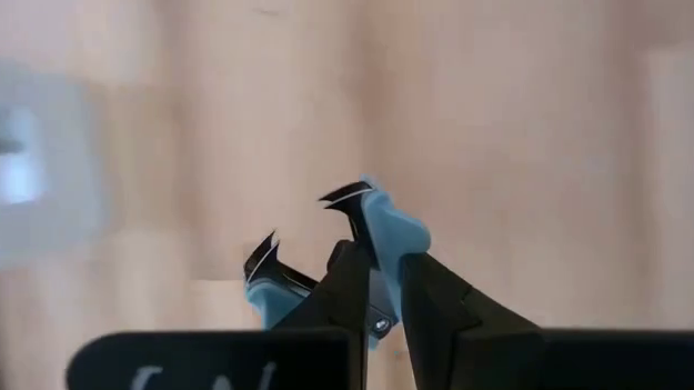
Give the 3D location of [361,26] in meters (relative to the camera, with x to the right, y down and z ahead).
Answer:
(0.008, -0.093, 0.198)

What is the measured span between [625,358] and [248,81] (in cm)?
22.5

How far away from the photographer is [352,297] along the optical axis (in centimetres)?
7.0

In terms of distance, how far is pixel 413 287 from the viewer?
8.0 centimetres

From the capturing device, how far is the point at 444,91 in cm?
18.9

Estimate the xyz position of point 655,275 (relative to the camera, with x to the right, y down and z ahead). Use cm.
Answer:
(14.9, 3.9, 16.9)

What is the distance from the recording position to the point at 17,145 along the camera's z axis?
224 mm

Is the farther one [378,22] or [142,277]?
[142,277]

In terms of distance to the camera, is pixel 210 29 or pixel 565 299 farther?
pixel 210 29

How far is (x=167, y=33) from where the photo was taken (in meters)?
0.238

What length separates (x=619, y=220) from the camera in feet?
0.561

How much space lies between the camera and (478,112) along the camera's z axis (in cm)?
18.5

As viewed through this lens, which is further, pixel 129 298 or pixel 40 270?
pixel 40 270

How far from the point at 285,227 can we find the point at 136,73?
15.1 cm

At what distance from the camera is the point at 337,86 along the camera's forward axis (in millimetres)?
206

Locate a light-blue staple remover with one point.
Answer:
[376, 236]

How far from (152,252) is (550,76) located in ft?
0.903

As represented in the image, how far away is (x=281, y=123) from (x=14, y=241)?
0.178m
